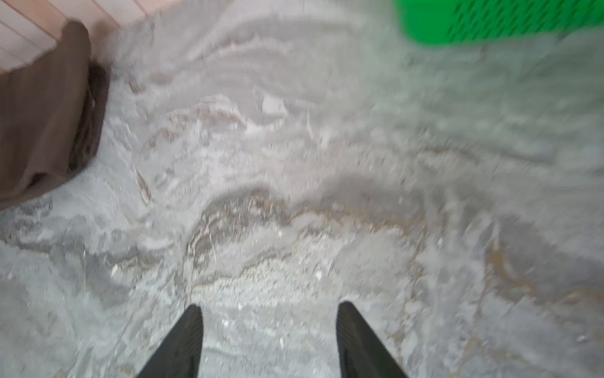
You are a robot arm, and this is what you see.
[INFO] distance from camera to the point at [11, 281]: 13.2 inches
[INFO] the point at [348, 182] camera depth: 9.2 inches
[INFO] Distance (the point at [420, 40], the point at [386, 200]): 5.2 inches
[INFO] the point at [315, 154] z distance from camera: 9.8 inches
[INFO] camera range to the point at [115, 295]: 10.9 inches
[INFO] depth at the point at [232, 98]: 11.5 inches
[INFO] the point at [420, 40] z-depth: 9.2 inches
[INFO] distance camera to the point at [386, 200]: 8.8 inches
